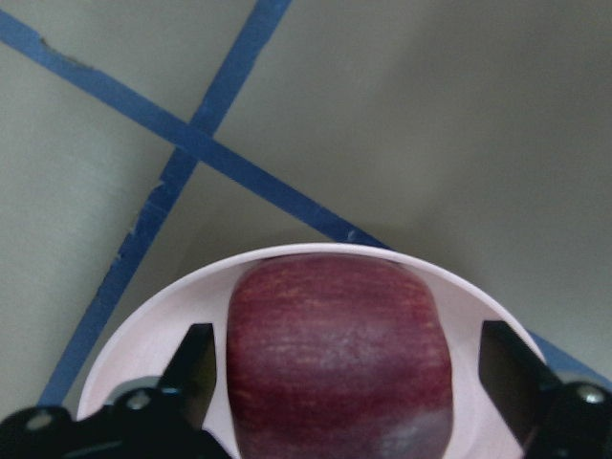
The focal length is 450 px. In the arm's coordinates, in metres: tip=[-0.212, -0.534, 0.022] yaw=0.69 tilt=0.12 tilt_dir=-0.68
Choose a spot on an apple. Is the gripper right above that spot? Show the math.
Apple: at (339, 360)
Where the gripper would land: (345, 336)
Error right in the picture ≈ -0.004 m
Error up in the picture ≈ 0.017 m, ignoring height (the point only appears below the landing spot because of the viewpoint)
Picture right, in the arm's axes = (cos(yaw), sin(yaw)) = (cos(0.69), sin(0.69)) = (0.771, 0.637)
Picture up, in the arm's axes = (-sin(yaw), cos(yaw)) = (-0.637, 0.771)
Move = error right × picture right + error up × picture up = -0.004 × (0.771, 0.637) + 0.017 × (-0.637, 0.771) = (-0.014, 0.011) m
Target = tip + move = (-0.212, -0.534) + (-0.014, 0.011) = (-0.226, -0.523) m
Distance to move = √((-0.014)² + 0.011²) = 0.018 m
Lined up (within 0.02 m)? 0.018 < 0.02, so yes
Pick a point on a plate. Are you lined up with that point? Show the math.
Plate: at (144, 336)
Where the gripper would land: (345, 336)
Error right in the picture ≈ -0.076 m
Error up in the picture ≈ -0.004 m
Picture right, in the arm's axes = (cos(yaw), sin(yaw)) = (cos(0.69), sin(0.69)) = (0.771, 0.637)
Picture up, in the arm's axes = (-sin(yaw), cos(yaw)) = (-0.637, 0.771)
Move = error right × picture right + error up × picture up = -0.076 × (0.771, 0.637) + (-0.004) × (-0.637, 0.771) = (-0.056, -0.051) m
Target = tip + move = (-0.212, -0.534) + (-0.056, -0.051) = (-0.268, -0.585) m
Distance to move = √((-0.056)² + (-0.051)²) = 0.076 m
Lined up (within 0.02 m)? 0.076 ≥ 0.02, so no
